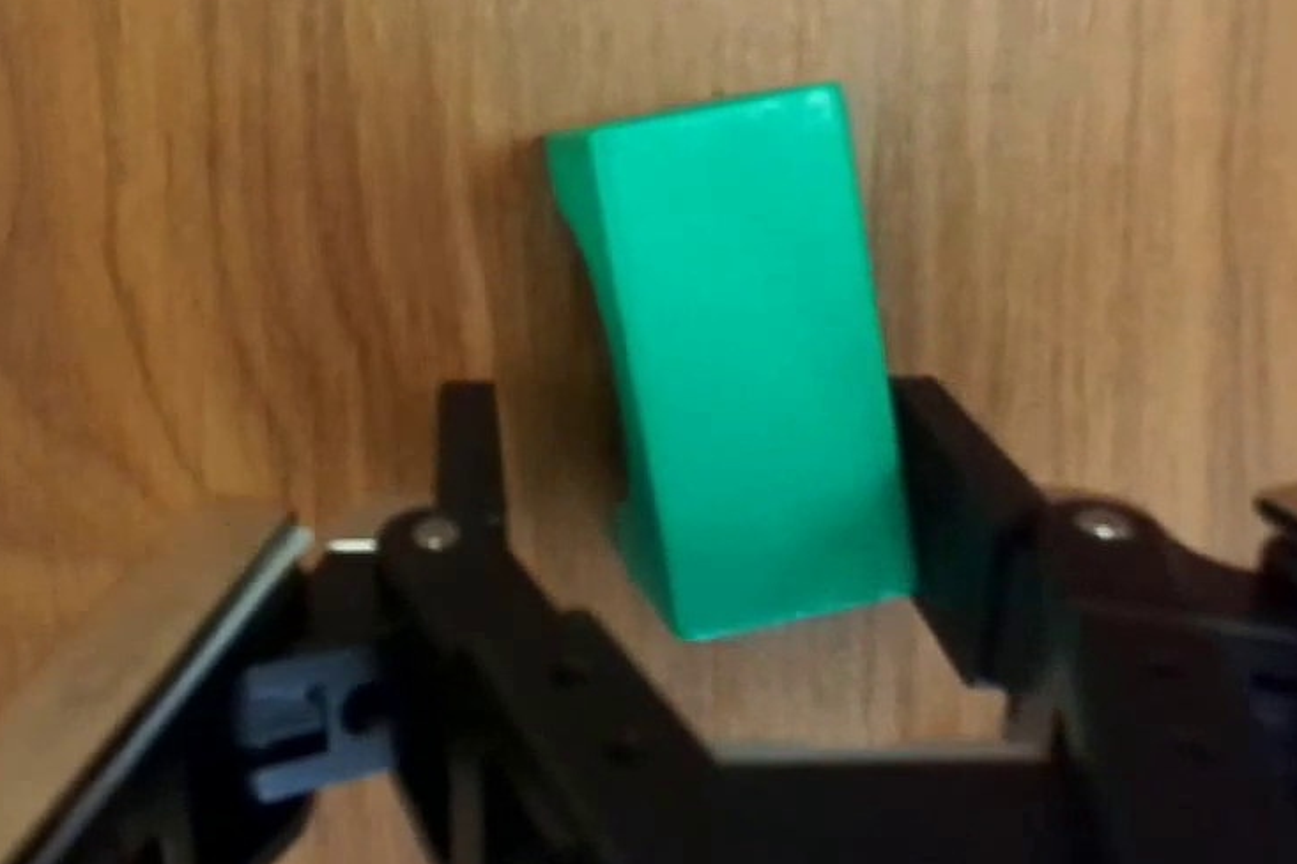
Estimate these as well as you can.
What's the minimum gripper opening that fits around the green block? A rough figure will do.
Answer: 3 cm
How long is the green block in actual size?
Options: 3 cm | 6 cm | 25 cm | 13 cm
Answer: 6 cm
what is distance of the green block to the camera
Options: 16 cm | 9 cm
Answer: 16 cm
